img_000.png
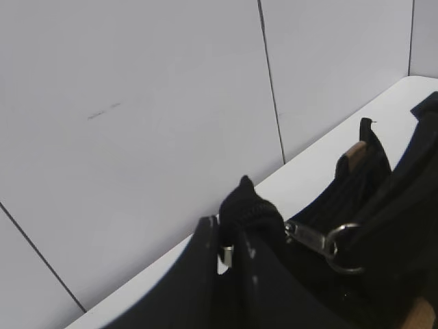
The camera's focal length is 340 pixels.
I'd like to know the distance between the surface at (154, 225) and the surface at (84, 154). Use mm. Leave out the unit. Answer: 156
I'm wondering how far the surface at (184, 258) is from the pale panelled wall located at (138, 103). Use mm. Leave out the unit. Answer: 352
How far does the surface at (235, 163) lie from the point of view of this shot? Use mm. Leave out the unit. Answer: 549
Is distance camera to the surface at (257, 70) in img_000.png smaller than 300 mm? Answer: No
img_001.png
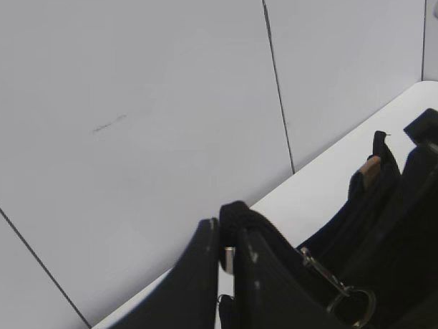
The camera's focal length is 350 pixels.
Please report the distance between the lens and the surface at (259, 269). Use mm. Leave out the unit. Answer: 86
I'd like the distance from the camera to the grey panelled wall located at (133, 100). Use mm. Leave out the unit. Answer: 412
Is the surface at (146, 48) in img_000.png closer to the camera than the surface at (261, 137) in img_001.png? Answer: Yes
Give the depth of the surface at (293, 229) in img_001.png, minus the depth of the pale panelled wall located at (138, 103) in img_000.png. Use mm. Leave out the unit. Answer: 97
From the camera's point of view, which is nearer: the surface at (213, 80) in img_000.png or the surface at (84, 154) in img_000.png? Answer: surface at (84, 154) in img_000.png
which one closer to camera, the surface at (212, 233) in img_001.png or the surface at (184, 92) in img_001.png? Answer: surface at (212, 233) in img_001.png
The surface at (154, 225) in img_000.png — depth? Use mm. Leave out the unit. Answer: 492
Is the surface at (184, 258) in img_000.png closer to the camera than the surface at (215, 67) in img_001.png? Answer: Yes
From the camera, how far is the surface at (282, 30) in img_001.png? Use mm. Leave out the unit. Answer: 508
